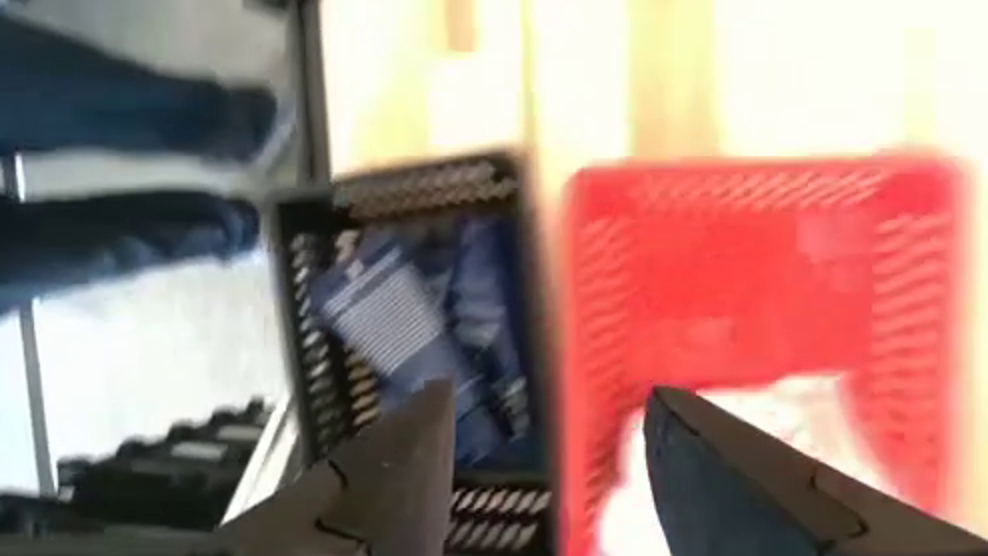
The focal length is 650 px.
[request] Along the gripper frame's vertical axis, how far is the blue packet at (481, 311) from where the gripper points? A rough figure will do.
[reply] down: 4 centimetres
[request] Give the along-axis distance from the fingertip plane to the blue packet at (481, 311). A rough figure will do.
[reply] 15 centimetres
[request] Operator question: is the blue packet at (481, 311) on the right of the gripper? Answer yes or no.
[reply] no
